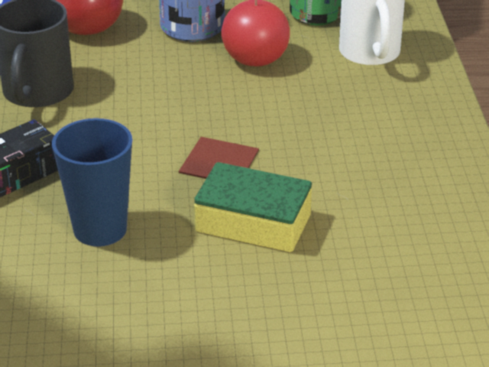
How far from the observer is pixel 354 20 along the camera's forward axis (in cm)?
132.1

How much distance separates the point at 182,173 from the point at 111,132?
0.117 metres

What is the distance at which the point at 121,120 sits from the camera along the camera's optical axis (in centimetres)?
126.2

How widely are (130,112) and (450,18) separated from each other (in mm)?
1819

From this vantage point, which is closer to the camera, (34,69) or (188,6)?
(34,69)

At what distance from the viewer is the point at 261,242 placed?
1.103 meters

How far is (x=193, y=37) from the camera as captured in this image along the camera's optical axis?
1.373m

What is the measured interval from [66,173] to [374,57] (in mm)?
424

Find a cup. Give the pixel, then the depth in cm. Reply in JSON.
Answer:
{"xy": [95, 182], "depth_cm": 105.4}

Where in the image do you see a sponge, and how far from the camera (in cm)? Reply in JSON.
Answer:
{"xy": [253, 206], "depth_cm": 109.0}

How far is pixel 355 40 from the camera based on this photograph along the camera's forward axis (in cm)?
133.4

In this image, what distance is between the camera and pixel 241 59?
1318 mm

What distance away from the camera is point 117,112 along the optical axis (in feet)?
4.180

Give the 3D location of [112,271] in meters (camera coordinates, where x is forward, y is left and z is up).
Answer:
(1.080, 0.113, -0.076)

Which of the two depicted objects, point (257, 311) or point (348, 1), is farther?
point (348, 1)

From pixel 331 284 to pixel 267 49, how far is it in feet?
1.085

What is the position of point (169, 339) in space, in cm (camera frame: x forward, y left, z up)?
(101.4, 6.1, -12.6)

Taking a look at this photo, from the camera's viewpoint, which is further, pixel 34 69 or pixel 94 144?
pixel 34 69

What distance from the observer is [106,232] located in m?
1.096
